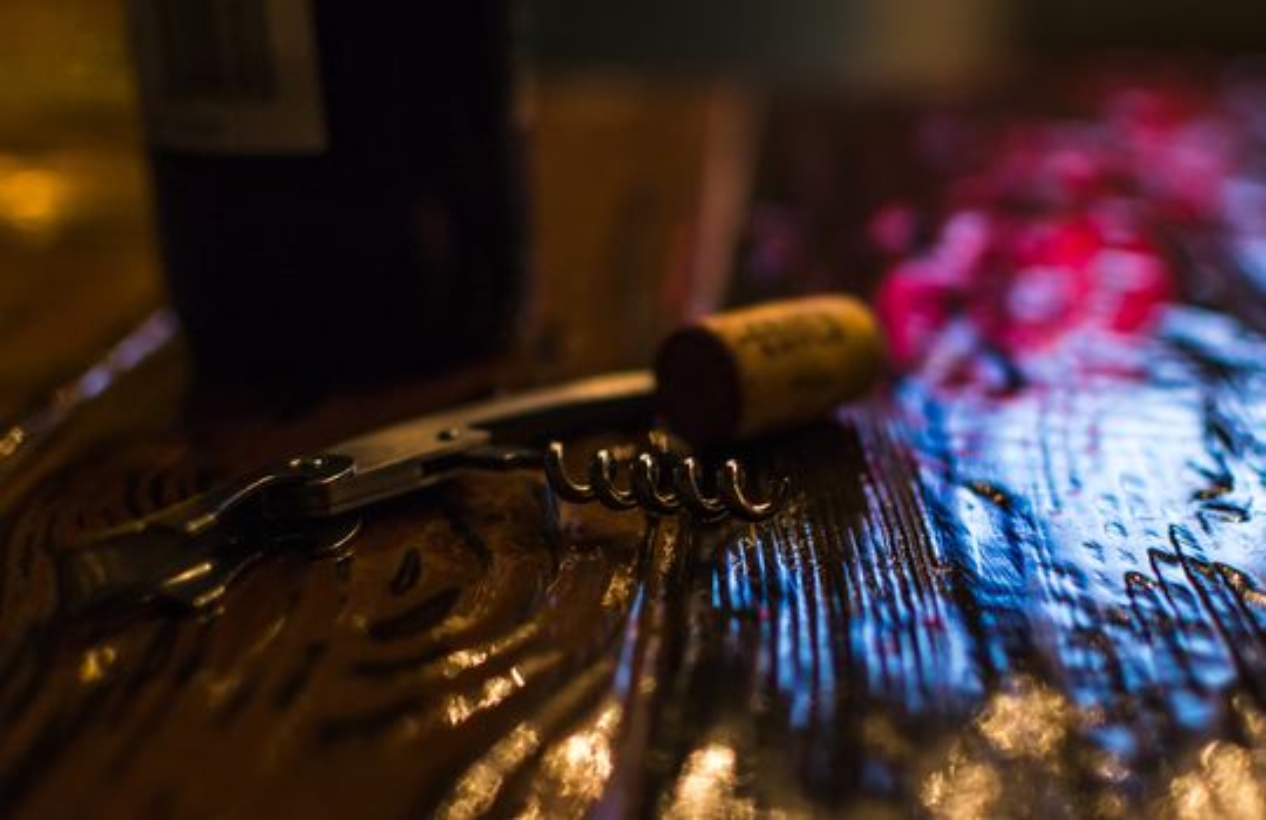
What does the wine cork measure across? 2.1 cm or so.
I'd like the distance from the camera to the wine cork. That's 33.7 cm.
